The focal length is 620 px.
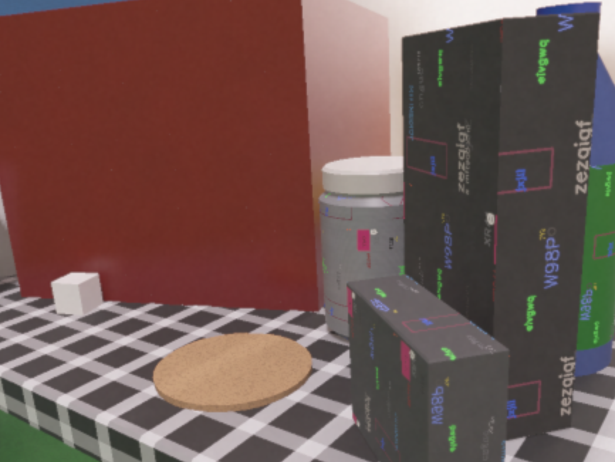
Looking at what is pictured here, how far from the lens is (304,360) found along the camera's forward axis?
0.358m

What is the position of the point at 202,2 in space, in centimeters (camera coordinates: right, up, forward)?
(-6.9, 14.9, 40.9)

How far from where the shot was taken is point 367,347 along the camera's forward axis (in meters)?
0.265

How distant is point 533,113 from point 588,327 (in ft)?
0.458

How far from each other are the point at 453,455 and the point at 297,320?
22.4cm

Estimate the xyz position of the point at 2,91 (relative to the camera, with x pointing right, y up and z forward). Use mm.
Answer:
(-232, 106, 466)

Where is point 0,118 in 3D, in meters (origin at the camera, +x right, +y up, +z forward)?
(-0.237, 0.087, 0.472)

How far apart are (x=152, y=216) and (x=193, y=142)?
67 millimetres

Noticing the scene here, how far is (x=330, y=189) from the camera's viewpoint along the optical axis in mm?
373

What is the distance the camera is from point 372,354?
25.8cm

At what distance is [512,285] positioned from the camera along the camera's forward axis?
10.21 inches

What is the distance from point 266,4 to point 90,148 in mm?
169

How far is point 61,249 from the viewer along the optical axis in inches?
19.22

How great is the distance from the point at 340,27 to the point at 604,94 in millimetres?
242

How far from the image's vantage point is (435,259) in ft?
1.013

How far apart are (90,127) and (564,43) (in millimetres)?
334

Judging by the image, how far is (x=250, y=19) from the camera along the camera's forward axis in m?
0.404

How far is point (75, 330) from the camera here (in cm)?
43.3
